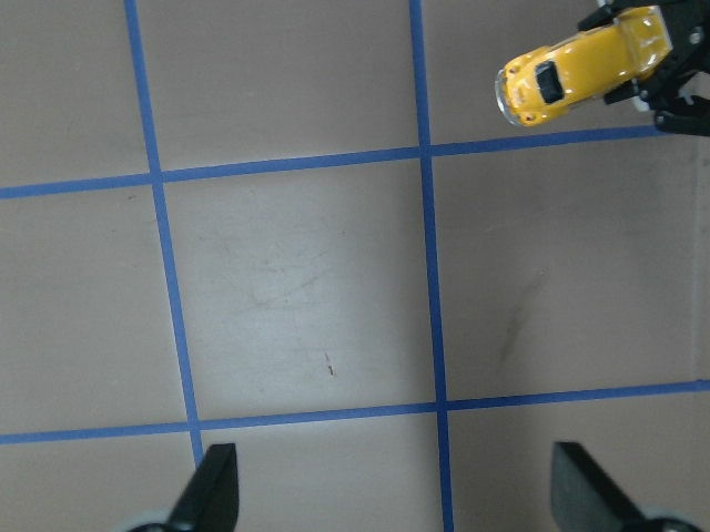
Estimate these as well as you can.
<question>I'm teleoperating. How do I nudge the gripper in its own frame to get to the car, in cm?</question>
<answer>10.3 right, then 15.5 up, then 16.7 forward</answer>
